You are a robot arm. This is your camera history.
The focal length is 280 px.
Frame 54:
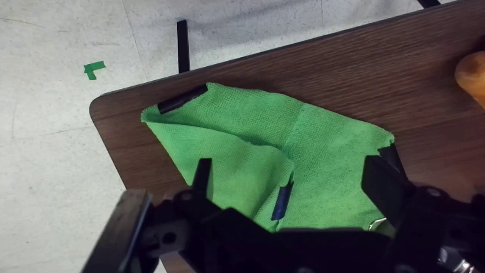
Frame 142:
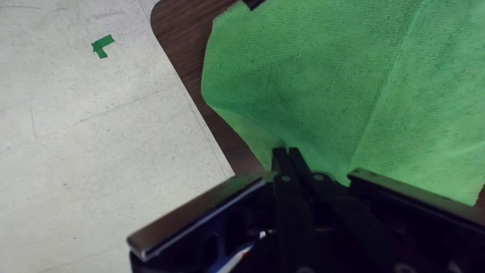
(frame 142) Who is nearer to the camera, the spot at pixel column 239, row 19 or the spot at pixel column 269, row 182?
the spot at pixel column 269, row 182

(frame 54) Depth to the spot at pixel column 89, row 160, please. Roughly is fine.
110 centimetres

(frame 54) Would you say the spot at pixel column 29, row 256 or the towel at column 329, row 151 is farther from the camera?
the spot at pixel column 29, row 256

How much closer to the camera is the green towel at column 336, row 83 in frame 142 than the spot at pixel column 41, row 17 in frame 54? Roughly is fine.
68 centimetres

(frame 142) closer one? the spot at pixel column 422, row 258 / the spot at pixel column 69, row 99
the spot at pixel column 422, row 258

